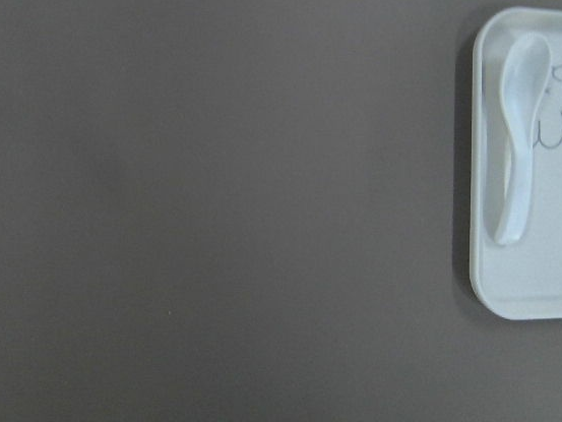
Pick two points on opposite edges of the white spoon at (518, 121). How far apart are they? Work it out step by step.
Actual span ≈ 14.4 cm
Opposite edges: (500, 244), (531, 34)
Span in pixels = √((531 - 500)² + (244 - 34)²) = 212 px
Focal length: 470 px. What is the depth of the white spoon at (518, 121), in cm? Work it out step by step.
Depth = focal length × actual span / span in pixels = 470 × 14.4 / 212 = 31.9 cm
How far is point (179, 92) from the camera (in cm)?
29.9
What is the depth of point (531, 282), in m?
0.34
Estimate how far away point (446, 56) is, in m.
0.33
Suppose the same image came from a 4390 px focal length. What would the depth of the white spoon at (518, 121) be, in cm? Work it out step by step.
Depth = focal length × actual span / span in pixels = 4390 × 14.4 / 212 = 298.2 cm
